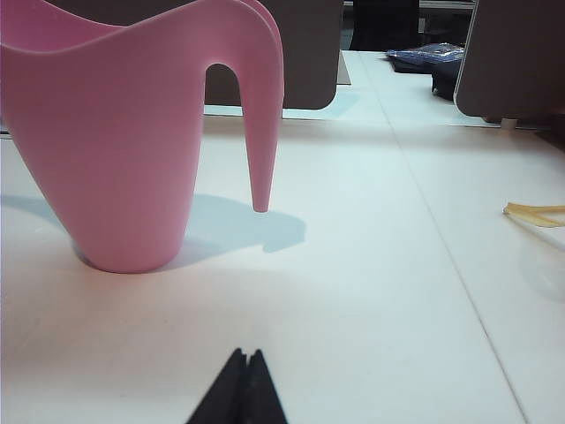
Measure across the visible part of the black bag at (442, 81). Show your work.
Actual span ≈ 7.7 cm
Endpoints: (439, 95), (447, 62)
Apparent span = sqrt((447 - 439)^2 + (95 - 62)^2) = 34 px
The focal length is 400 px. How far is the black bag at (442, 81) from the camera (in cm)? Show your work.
Depth = focal length * actual span / apparent span = 400 * 7.7 / 34 = 90.6 cm
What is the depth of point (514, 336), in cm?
30.1
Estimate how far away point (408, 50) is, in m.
1.171
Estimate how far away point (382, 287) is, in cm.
34.2
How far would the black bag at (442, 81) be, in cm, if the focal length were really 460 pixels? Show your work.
Depth = focal length * actual span / apparent span = 460 * 7.7 / 34 = 104.2 cm
